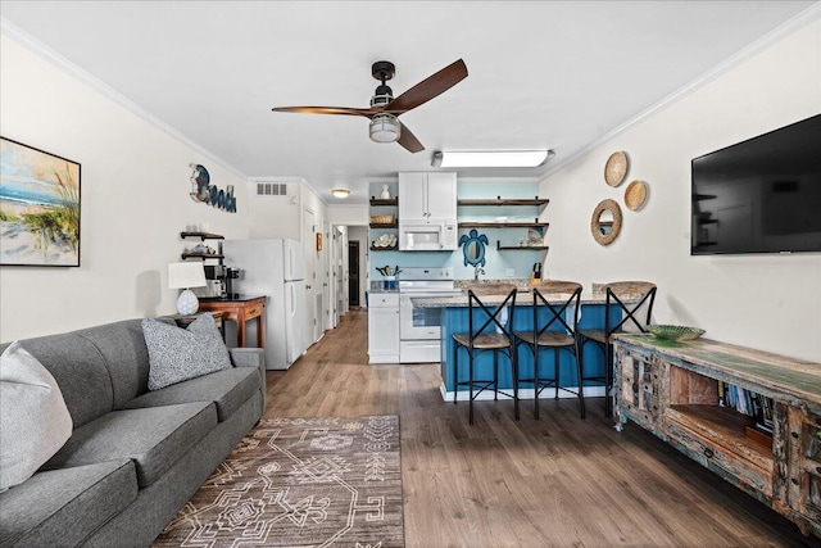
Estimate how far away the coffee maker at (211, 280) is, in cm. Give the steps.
Edge pixels: (212, 264), (212, 297)
Actual size ≈ 34.7 cm
Size in pixels = 297 - 264 = 33 px
Focal length ≈ 390 px
Depth = focal length · actual size / size in pixels = 390 · 34.7 / 33 = 410.1 cm
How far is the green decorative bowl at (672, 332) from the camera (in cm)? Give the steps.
Edge pixels: (647, 328), (704, 333)
Actual size ≈ 38.3 cm
Size in pixels = √((704 - 647)² + (333 - 328)²) = 57 px
Depth = focal length · actual size / size in pixels = 390 · 38.3 / 57 = 262.1 cm
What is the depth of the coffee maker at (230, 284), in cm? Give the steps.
Edge pixels: (232, 267), (231, 299)
Actual size ≈ 35.3 cm
Size in pixels = √((232 - 231)² + (299 - 267)²) = 32 px
Depth = focal length · actual size / size in pixels = 390 · 35.3 / 32 = 430.2 cm
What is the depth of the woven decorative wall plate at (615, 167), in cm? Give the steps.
Edge pixels: (621, 150), (611, 186)
Actual size ≈ 36.1 cm
Size in pixels = √((621 - 611)² + (186 - 150)²) = 37 px
Depth = focal length · actual size / size in pixels = 390 · 36.1 / 37 = 380.5 cm
